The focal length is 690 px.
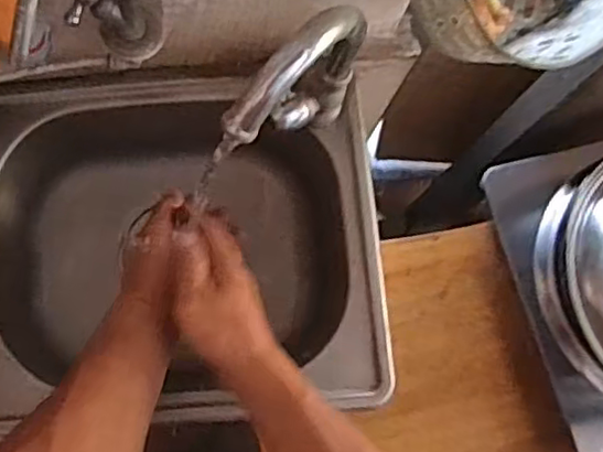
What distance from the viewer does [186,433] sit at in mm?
1282

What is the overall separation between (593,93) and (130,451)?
572 mm

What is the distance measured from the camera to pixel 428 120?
104.8cm

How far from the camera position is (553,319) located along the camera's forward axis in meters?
0.795

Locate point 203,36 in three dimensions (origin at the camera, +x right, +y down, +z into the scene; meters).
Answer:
(-0.085, -0.159, 0.570)

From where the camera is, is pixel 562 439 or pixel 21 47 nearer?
pixel 21 47

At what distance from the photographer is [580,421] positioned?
0.783 meters

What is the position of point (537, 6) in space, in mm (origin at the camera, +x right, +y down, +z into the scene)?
(172, -166, 549)

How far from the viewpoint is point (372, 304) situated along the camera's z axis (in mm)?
591

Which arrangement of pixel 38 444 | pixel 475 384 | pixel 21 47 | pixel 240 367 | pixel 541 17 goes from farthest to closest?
pixel 475 384
pixel 541 17
pixel 240 367
pixel 38 444
pixel 21 47

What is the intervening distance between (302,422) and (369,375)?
13.8cm

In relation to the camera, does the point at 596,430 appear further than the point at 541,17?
Yes

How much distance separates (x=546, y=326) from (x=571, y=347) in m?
0.031

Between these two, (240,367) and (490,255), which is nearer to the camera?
(240,367)

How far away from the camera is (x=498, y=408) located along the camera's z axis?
84.2cm

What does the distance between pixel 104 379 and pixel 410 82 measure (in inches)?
29.01

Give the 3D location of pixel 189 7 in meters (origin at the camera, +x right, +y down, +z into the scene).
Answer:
(-0.091, -0.172, 0.530)

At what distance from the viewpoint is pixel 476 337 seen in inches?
33.79

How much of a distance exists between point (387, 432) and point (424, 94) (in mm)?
488

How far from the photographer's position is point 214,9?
54.0 centimetres

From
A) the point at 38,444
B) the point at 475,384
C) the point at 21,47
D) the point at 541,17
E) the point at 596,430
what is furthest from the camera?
the point at 475,384

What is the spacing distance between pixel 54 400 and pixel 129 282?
0.115 metres

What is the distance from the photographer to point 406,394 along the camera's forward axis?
2.729 feet
